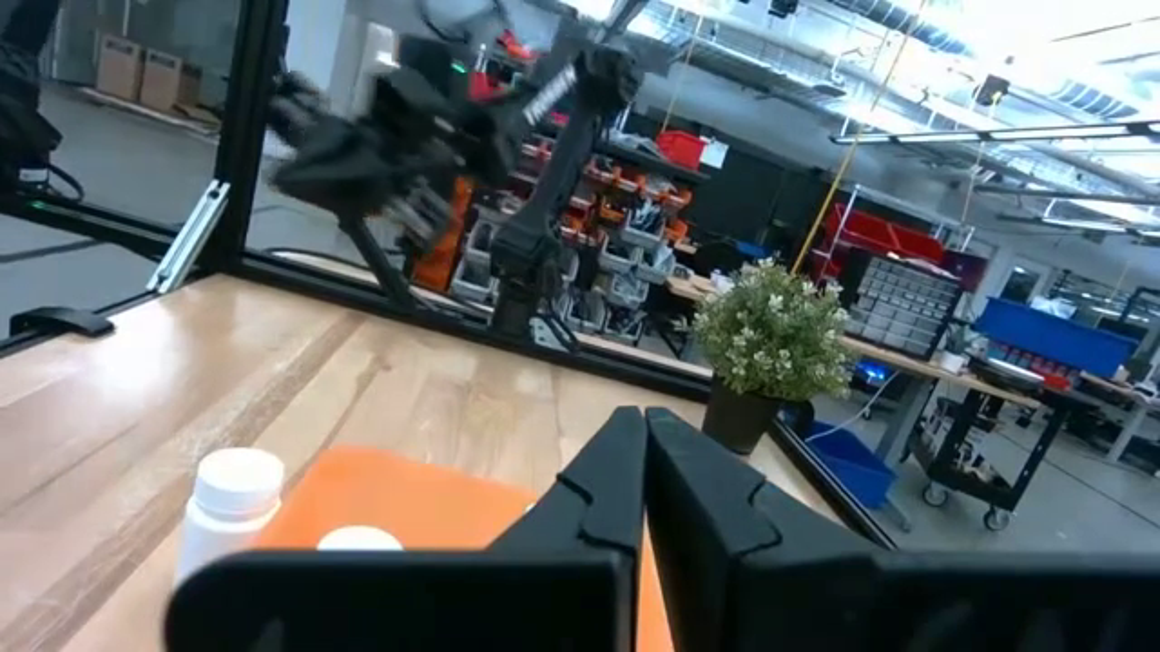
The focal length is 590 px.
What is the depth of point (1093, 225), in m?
4.728
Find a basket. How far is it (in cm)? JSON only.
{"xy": [682, 145], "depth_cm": 244.5}
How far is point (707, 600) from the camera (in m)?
0.068
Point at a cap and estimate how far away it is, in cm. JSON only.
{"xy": [240, 471], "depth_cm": 27.2}
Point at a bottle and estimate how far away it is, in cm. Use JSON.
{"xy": [231, 508], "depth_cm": 25.9}
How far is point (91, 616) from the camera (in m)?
0.258
